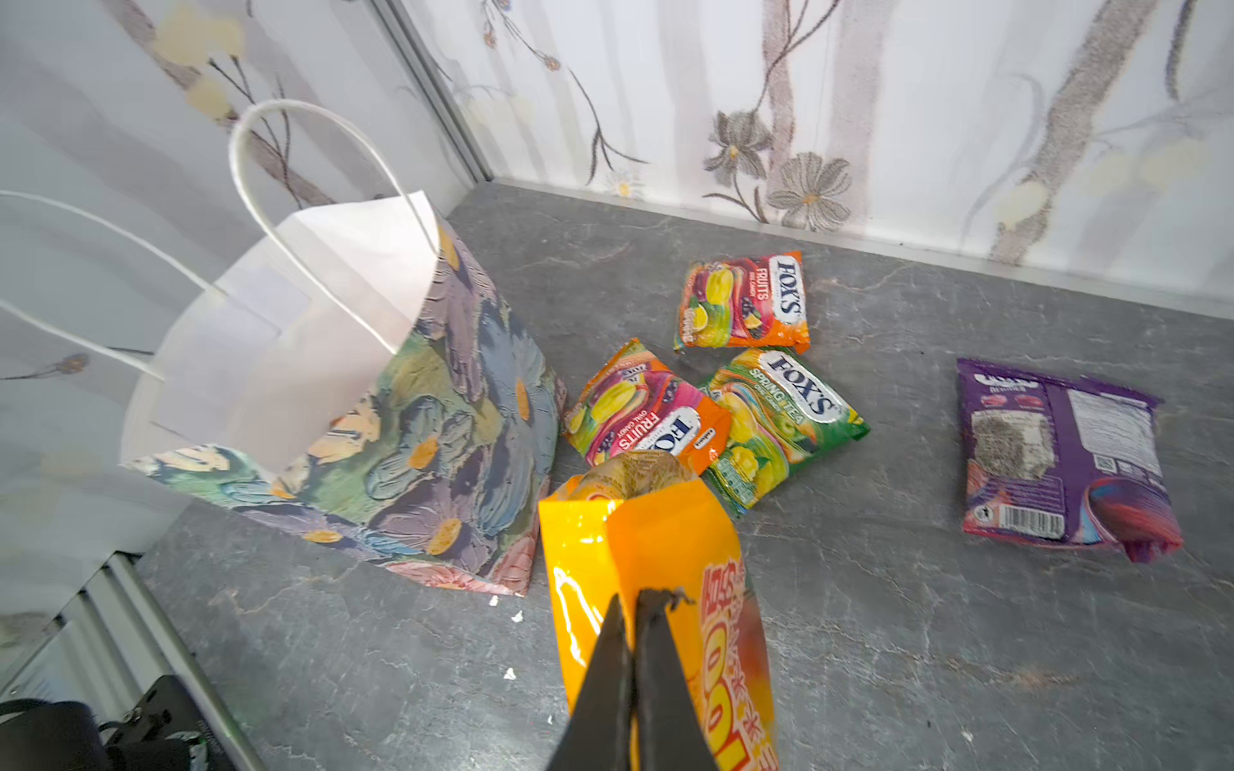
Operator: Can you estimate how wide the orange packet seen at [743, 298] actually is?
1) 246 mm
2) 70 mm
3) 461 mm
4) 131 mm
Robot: 4
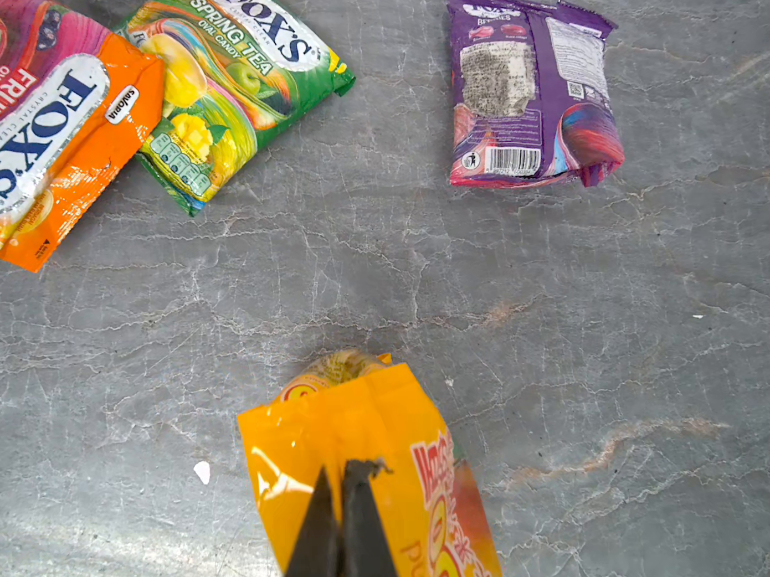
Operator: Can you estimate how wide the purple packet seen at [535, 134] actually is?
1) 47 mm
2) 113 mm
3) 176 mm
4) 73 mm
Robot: 2
